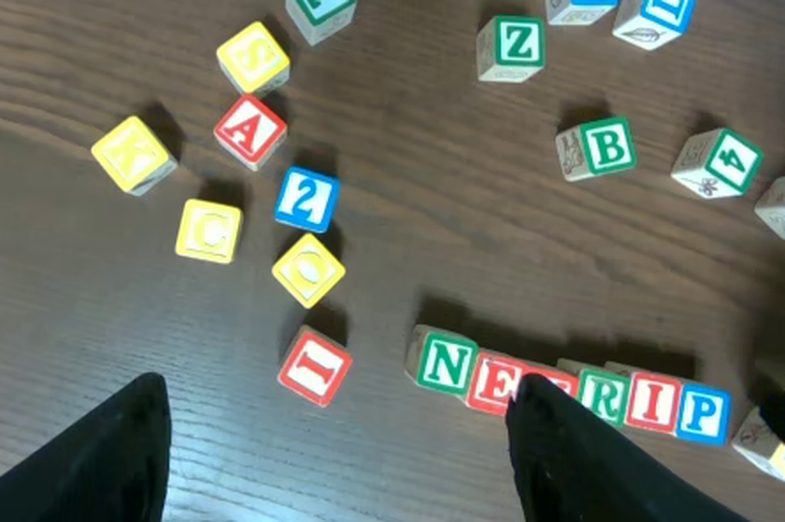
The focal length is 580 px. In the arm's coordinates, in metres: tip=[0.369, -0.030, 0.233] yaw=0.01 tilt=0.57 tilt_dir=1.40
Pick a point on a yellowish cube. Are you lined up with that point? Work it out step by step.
Yellowish cube: pixel (138, 161)
Where the gripper would land: (285, 305)
Error right in the picture ≈ -0.079 m
Error up in the picture ≈ 0.077 m
Picture right, in the arm's axes = (cos(yaw), sin(yaw)) = (cos(0.01), sin(0.01)) = (1.000, 0.010)
Picture up, in the arm's axes = (-sin(yaw), cos(yaw)) = (-0.010, 1.000)
Move = error right * picture right + error up * picture up = -0.079 * (1.000, 0.010) + 0.077 * (-0.010, 1.000) = (-0.080, 0.076) m
Goal = tip + move = (0.369, -0.030) + (-0.080, 0.076) = (0.289, 0.046) m
Distance to move = sqrt((-0.080)^2 + 0.076^2) = 0.110 m
Lined up (within 0.02 m)? 0.110 >= 0.02, so no
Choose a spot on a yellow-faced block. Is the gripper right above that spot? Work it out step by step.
Yellow-faced block: pixel (309, 272)
Where the gripper would land: (285, 305)
Error right in the picture ≈ 0.012 m
Error up in the picture ≈ 0.020 m
Picture right, in the arm's axes = (cos(yaw), sin(yaw)) = (cos(0.01), sin(0.01)) = (1.000, 0.010)
Picture up, in the arm's axes = (-sin(yaw), cos(yaw)) = (-0.010, 1.000)
Move = error right * picture right + error up * picture up = 0.012 * (1.000, 0.010) + 0.020 * (-0.010, 1.000) = (0.012, 0.020) m
Goal = tip + move = (0.369, -0.030) + (0.012, 0.020) = (0.381, -0.010) m
Distance to move = sqrt(0.012^2 + 0.020^2) = 0.023 m
Lined up (within 0.02 m)? 0.023 >= 0.02, so no
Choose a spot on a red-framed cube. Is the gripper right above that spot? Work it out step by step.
Red-framed cube: pixel (251, 131)
Where the gripper would land: (285, 305)
Error right in the picture ≈ -0.021 m
Error up in the picture ≈ 0.095 m
Picture right, in the arm's axes = (cos(yaw), sin(yaw)) = (cos(0.01), sin(0.01)) = (1.000, 0.010)
Picture up, in the arm's axes = (-sin(yaw), cos(yaw)) = (-0.010, 1.000)
Move = error right * picture right + error up * picture up = -0.021 * (1.000, 0.010) + 0.095 * (-0.010, 1.000) = (-0.022, 0.095) m
Goal = tip + move = (0.369, -0.030) + (-0.022, 0.095) = (0.347, 0.065) m
Distance to move = sqrt((-0.022)^2 + 0.095^2) = 0.098 m
Lined up (within 0.02 m)? 0.098 >= 0.02, so no
